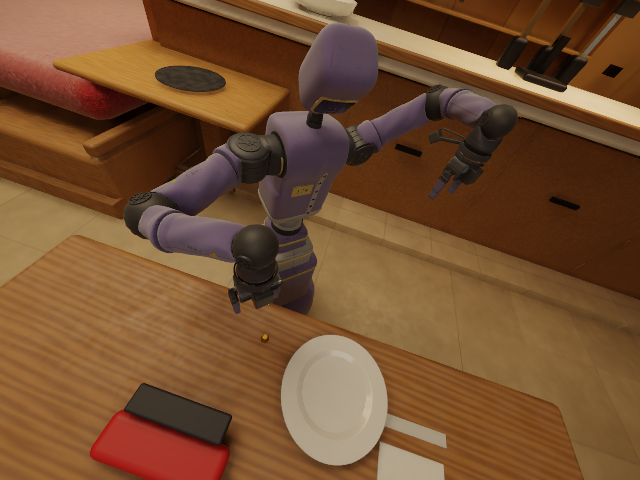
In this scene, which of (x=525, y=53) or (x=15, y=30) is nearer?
(x=15, y=30)

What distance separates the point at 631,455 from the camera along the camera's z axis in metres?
1.292

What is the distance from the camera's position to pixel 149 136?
154.5 centimetres

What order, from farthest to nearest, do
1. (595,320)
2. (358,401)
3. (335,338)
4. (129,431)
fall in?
(595,320)
(335,338)
(358,401)
(129,431)

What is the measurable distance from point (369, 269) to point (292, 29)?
58.84 inches

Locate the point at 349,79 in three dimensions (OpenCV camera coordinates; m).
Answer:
(0.048, -0.260, 0.379)

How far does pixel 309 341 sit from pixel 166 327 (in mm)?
334

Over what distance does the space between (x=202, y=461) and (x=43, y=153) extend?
1.884 metres

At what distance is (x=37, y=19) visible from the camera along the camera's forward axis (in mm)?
1494

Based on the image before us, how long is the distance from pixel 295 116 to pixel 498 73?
165.0 centimetres

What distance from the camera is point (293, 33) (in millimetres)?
1224

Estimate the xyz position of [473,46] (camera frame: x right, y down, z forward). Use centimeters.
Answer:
(180.9, -228.1, 275.5)

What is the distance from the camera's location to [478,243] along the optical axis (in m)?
2.033

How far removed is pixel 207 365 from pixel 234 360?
5.6 centimetres

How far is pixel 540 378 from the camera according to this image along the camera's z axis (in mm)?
1465

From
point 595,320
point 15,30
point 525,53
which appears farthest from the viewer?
point 525,53

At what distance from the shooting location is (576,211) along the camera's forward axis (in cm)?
162.2

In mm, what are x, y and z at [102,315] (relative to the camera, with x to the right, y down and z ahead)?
(-493, 171, 530)

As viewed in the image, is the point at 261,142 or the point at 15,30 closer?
the point at 261,142

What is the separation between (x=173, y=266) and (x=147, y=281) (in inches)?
37.48

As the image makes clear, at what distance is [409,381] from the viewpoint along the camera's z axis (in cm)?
57.6

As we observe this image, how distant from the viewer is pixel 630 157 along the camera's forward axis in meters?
1.330

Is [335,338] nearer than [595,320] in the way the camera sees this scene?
Yes
